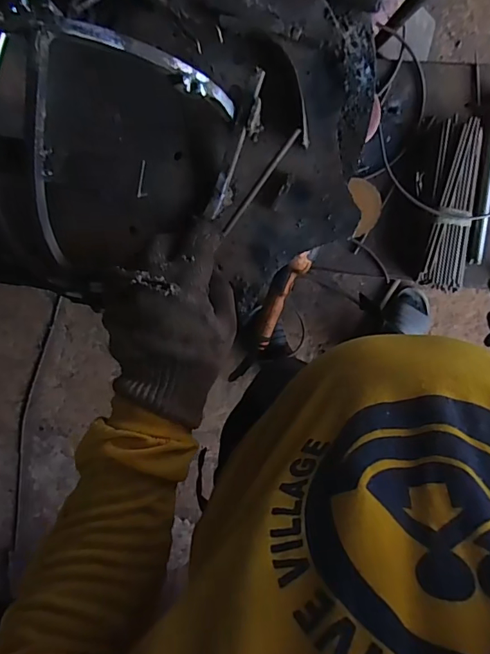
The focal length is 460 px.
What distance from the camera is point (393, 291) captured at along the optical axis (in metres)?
1.191

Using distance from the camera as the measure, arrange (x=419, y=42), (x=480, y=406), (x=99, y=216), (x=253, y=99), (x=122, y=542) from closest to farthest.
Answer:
(x=480, y=406) < (x=122, y=542) < (x=253, y=99) < (x=99, y=216) < (x=419, y=42)

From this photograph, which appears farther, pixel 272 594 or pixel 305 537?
pixel 305 537

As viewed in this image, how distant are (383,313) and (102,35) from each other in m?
1.013

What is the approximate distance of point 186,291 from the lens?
0.321 m

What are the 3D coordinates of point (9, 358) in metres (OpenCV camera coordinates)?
(-0.681, 0.090, 1.331)

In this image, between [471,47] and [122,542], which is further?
[471,47]

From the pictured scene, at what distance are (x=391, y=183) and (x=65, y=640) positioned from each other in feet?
2.194

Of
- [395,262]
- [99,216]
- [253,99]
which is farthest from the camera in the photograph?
[395,262]

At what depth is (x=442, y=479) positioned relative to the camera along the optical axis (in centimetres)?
21.4

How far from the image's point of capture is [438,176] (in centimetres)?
66.8

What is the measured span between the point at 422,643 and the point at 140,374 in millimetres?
239

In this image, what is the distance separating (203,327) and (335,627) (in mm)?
207

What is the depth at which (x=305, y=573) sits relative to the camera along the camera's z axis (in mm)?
183

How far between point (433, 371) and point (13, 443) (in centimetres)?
140.9

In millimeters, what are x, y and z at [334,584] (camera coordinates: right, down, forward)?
(34, 97, 172)

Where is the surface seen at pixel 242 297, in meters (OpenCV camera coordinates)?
(-0.002, -0.026, 0.415)

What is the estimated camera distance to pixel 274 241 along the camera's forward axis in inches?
16.23

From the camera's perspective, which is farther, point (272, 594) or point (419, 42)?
point (419, 42)

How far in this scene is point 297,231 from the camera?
0.409m

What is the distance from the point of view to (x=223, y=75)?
0.411 metres

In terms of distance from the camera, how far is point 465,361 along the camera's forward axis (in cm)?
29.9

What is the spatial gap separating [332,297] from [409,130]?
1.949 ft
